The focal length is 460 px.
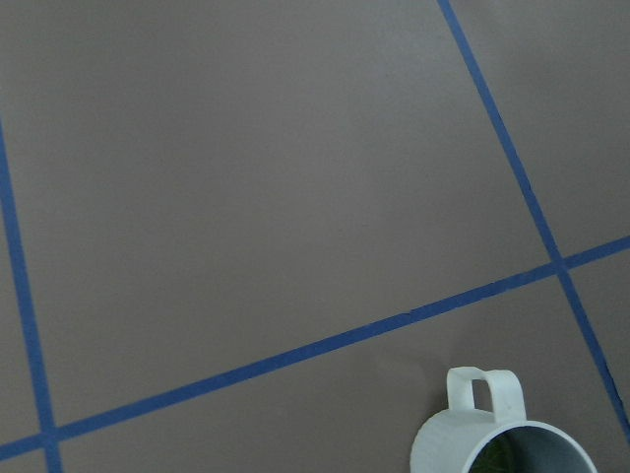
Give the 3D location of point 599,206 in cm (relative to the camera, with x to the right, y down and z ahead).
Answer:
(22.1, -2.5, 35.4)

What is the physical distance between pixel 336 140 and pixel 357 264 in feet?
0.31

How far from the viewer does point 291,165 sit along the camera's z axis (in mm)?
329

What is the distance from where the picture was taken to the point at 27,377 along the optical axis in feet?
0.91

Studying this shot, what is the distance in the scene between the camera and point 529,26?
1.256 ft

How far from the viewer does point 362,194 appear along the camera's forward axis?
0.33 metres

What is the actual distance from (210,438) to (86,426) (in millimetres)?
75

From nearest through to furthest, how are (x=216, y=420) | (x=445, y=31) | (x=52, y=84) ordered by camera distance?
(x=216, y=420) → (x=52, y=84) → (x=445, y=31)

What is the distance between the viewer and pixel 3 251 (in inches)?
11.47

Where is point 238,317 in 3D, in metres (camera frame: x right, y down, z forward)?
(-0.051, 0.052, 0.302)

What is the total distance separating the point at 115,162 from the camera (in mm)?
313

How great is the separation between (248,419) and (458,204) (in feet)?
0.69

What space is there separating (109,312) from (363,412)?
17.6 centimetres

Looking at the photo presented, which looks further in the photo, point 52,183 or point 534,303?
point 534,303

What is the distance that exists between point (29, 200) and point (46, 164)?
2.7 cm

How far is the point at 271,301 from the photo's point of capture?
307 mm

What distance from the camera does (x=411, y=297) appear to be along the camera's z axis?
1.049 feet

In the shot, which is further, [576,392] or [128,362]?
[576,392]

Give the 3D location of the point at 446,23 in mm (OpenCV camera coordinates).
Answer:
(107, -176, 373)

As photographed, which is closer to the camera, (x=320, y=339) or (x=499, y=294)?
(x=320, y=339)

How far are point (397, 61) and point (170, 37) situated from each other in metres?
0.17

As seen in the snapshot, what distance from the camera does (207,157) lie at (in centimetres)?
32.2

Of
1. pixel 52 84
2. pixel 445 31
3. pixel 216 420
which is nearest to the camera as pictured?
pixel 216 420
